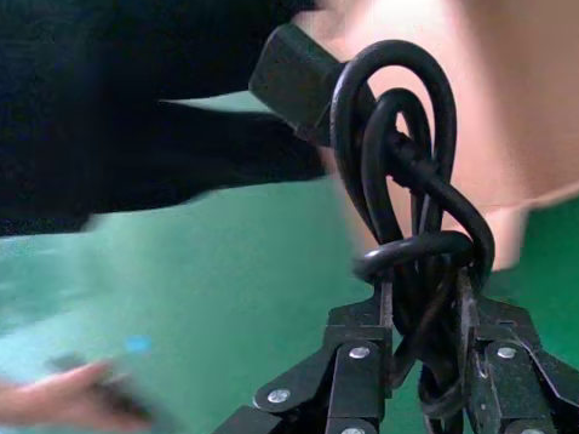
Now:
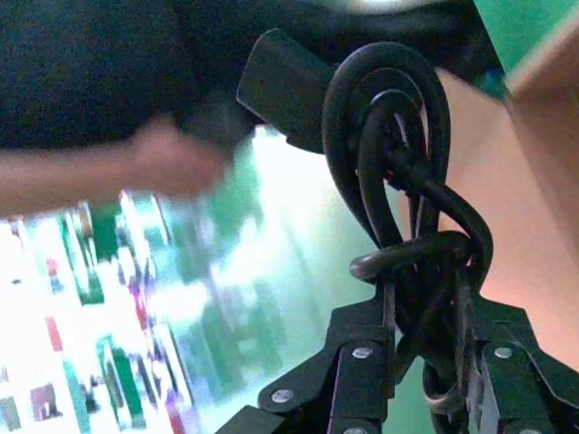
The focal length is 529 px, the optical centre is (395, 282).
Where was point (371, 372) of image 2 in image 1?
on the gripper
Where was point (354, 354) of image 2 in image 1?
on the gripper
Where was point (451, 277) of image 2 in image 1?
on the gripper
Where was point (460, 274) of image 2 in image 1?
on the gripper
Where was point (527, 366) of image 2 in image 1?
on the gripper
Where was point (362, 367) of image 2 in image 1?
on the gripper
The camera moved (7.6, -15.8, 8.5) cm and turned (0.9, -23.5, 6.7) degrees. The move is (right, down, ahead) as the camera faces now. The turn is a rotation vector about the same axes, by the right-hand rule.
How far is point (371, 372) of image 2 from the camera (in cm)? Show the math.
Same point in image 1: it moves with the camera, so can't triangulate
Estimated depth ~ 11.4 cm
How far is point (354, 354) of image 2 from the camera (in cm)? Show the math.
Same point in image 1: it moves with the camera, so can't triangulate
Estimated depth ~ 12.0 cm
